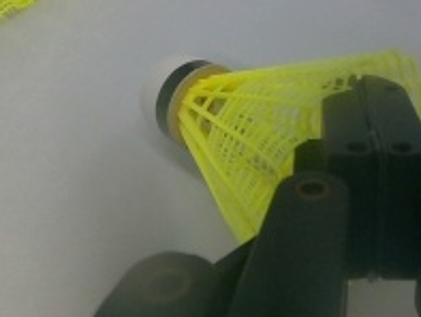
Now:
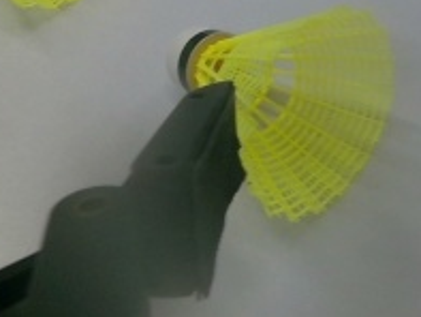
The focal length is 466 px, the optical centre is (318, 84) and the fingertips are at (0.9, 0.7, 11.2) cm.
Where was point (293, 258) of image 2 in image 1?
out of view
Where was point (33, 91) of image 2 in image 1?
out of view
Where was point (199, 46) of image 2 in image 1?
[187, 79]
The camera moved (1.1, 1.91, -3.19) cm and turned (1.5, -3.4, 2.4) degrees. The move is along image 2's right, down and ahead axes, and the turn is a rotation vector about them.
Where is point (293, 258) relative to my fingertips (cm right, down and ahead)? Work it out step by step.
Match in image 1: out of view, so can't triangulate
Estimated depth ≈ 14.7 cm
Right of the camera = (x - centre x) × depth / focal length = (293 - 318) × 14.7 / 466 = -0.8 cm
Down from the camera = (y - centre y) × depth / focal length = (258 - 84) × 14.7 / 466 = 5.5 cm
From the fingertips = (right, down, depth) - fingertips = (-0.8, 5.5, 14.7) - (0.9, 0.7, 11.2) = (-1.7, 4.8, 3.5) cm
Would closing now pinch that exact spot? no
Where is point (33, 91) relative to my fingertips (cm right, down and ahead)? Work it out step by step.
Match in image 1: out of view, so can't triangulate
Estimated depth ≈ 19.6 cm
Right of the camera = (x - centre x) × depth / focal length = (33 - 318) × 19.6 / 466 = -12.0 cm
Down from the camera = (y - centre y) × depth / focal length = (91 - 84) × 19.6 / 466 = 0.3 cm
From the fingertips = (right, down, depth) - fingertips = (-12.0, 0.3, 19.6) - (0.9, 0.7, 11.2) = (-12.9, -0.4, 8.4) cm
Would closing now pinch that exact spot? no
